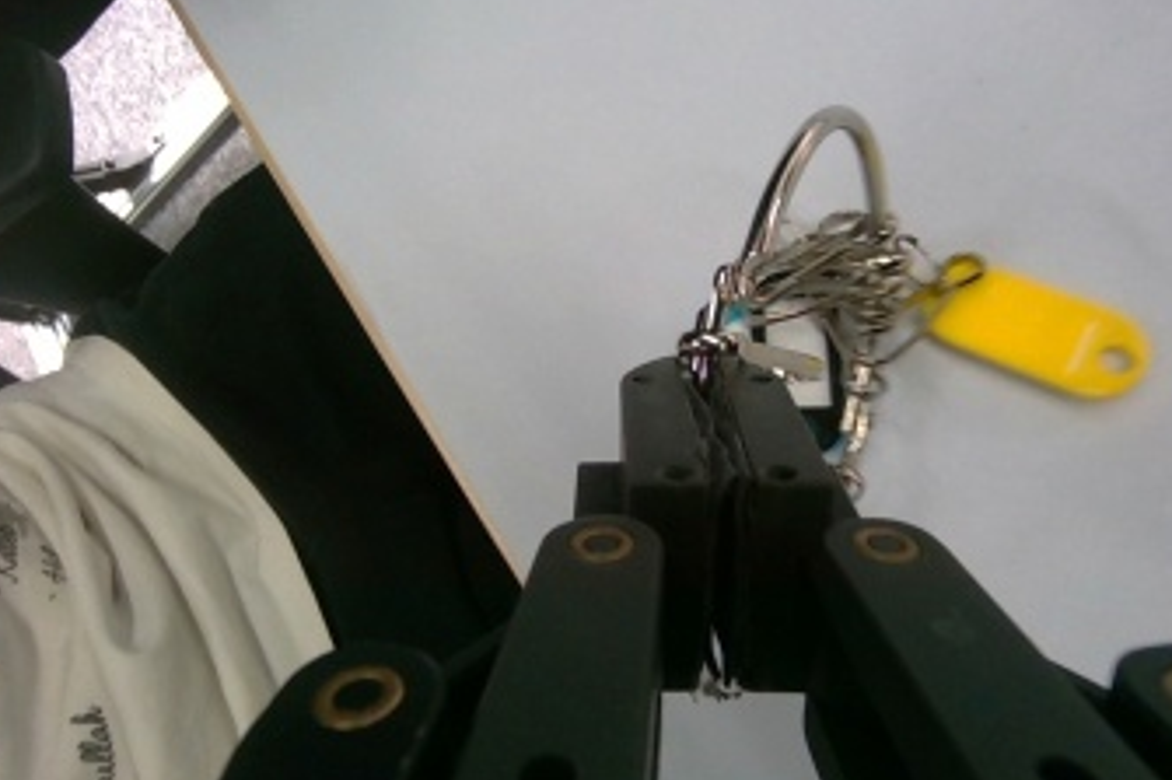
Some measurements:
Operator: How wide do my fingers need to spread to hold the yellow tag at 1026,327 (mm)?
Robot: 20 millimeters
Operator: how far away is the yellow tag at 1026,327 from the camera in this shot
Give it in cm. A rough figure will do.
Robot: 17 centimeters
